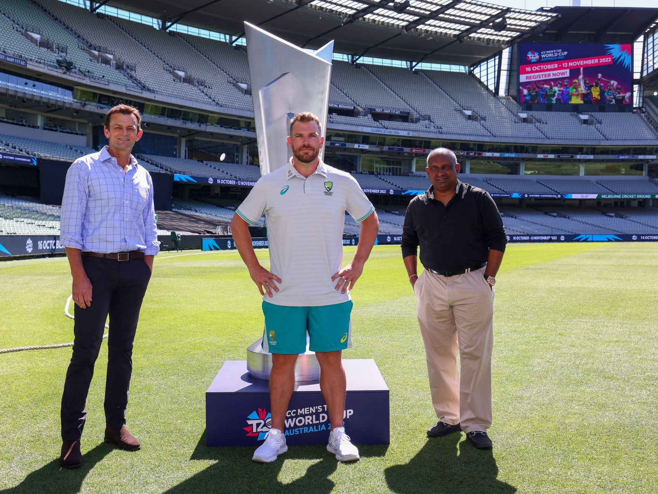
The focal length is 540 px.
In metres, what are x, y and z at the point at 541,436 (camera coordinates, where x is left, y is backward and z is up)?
(-1.50, -3.84, -1.33)

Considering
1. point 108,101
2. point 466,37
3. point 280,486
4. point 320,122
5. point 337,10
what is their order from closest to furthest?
point 280,486 < point 320,122 < point 108,101 < point 337,10 < point 466,37

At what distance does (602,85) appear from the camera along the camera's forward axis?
64834mm

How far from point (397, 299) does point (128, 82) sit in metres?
37.2

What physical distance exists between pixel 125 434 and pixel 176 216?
1409 inches

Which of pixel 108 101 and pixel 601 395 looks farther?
pixel 108 101

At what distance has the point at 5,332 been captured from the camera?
24.0 feet

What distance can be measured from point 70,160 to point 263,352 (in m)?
36.1

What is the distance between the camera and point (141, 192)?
12.2 feet

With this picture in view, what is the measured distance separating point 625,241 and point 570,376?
52876mm

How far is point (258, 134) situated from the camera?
4731mm

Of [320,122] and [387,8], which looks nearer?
[320,122]

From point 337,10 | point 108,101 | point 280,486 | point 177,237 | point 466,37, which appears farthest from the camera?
point 466,37

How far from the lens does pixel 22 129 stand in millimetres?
37279

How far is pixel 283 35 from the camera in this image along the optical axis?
53107 millimetres

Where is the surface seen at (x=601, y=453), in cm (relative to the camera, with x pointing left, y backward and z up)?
(-175, -352, -133)

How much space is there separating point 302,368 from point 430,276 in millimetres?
1154

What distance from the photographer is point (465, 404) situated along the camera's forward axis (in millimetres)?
3850

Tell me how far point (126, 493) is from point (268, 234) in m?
1.79

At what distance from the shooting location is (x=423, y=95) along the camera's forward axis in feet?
207

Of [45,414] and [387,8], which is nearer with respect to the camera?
[45,414]

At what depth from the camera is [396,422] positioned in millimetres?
4151

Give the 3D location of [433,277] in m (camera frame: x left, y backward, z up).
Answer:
(-0.76, -3.98, -0.22)
